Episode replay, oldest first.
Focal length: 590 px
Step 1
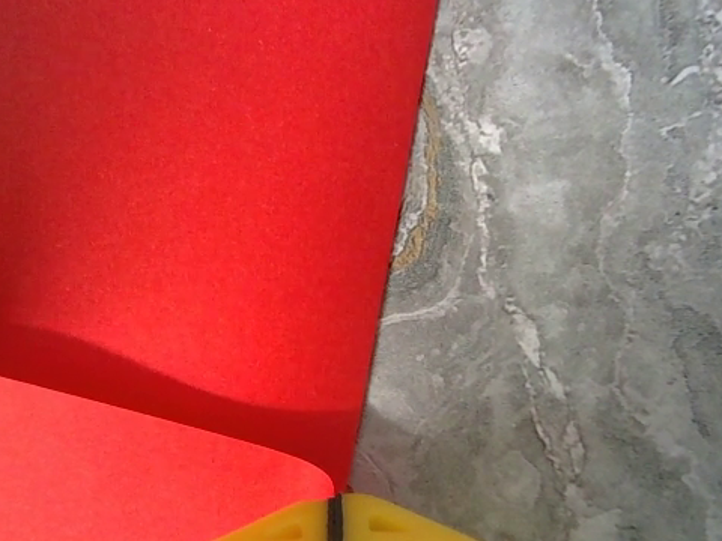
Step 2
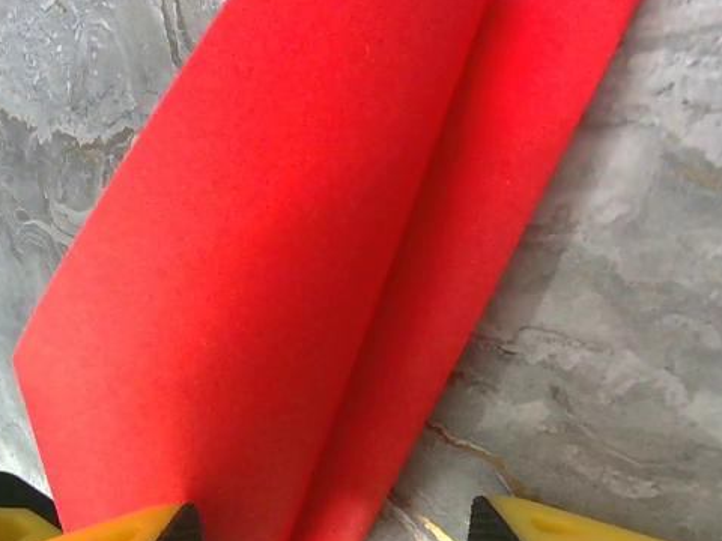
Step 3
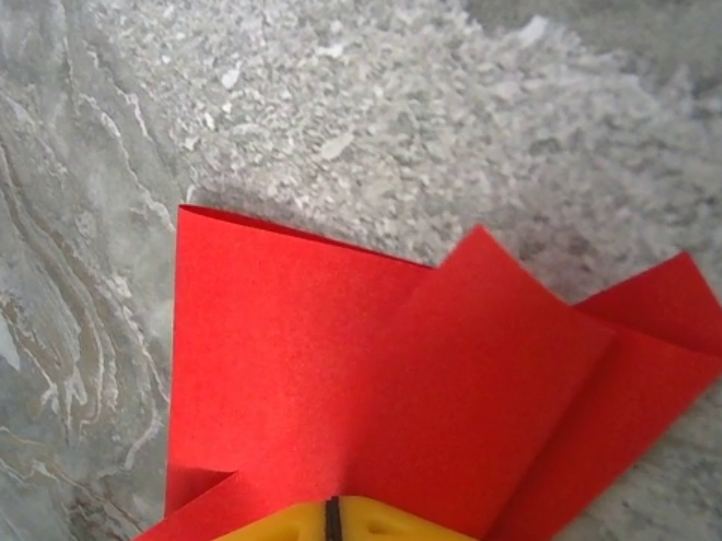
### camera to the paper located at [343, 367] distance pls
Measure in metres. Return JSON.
{"estimate_m": 0.089}

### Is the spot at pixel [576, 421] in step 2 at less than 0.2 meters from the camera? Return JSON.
{"estimate": true}

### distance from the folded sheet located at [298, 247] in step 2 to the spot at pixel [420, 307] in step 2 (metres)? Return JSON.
{"estimate_m": 0.023}

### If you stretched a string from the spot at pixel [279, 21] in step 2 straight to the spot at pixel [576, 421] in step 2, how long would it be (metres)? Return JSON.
{"estimate_m": 0.073}

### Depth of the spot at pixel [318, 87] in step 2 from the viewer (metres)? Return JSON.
{"estimate_m": 0.086}

